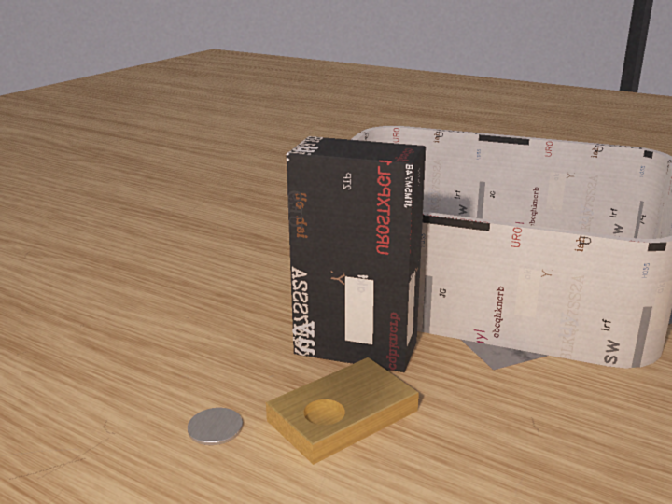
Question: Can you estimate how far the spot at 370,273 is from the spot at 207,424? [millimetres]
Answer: around 107 millimeters

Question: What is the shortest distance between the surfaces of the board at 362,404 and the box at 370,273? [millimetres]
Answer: around 7 millimeters

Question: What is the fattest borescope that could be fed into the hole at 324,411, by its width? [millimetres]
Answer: around 19 millimeters

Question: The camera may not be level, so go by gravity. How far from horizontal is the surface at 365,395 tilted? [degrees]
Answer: around 0°

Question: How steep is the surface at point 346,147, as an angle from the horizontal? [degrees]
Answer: around 0°

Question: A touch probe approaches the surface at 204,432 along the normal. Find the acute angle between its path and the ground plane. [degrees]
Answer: around 90°

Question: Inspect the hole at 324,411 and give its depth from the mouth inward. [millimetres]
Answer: around 5 millimeters

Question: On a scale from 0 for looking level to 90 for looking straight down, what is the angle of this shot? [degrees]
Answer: around 25°

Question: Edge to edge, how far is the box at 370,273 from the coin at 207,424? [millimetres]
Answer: around 58 millimeters

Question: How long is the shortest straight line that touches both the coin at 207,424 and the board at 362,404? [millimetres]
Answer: around 12 millimeters

